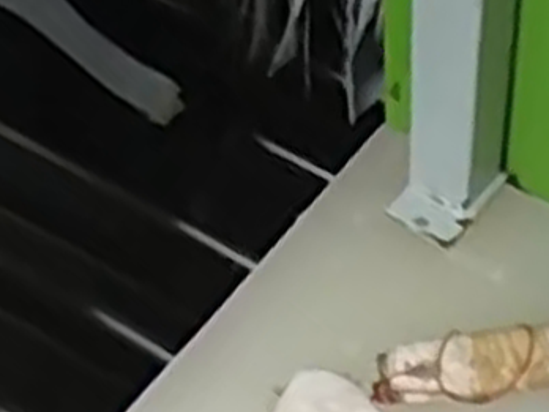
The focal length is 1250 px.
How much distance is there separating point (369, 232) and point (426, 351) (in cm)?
7.5

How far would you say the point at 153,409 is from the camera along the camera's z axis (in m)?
0.48

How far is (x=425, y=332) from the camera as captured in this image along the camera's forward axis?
51.4cm

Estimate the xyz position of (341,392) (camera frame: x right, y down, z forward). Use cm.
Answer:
(2.6, 7.4, 49.1)

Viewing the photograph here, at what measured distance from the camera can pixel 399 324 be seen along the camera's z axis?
51.2 cm

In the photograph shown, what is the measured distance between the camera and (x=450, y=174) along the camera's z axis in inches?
20.86

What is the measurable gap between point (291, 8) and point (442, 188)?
12.3 cm

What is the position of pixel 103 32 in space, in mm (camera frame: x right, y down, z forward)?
(-86, -88, 642)

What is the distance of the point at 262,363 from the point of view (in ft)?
1.66

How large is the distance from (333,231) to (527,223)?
8.6 centimetres

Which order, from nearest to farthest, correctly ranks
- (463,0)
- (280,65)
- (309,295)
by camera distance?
1. (463,0)
2. (309,295)
3. (280,65)

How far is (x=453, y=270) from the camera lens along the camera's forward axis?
529mm

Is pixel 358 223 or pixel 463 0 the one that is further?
pixel 358 223

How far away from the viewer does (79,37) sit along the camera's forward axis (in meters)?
0.64

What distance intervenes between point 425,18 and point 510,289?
0.403 feet

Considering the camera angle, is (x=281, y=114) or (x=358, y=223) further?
(x=281, y=114)

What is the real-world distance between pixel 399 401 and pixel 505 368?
4.3 cm

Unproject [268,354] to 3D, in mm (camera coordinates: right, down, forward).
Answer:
(-2, 60, 509)

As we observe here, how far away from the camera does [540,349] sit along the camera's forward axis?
1.586ft

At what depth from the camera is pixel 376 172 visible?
1.848ft

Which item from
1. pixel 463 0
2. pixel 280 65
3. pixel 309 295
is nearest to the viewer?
pixel 463 0

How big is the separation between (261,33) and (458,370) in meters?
0.21

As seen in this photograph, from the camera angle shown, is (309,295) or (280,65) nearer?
(309,295)
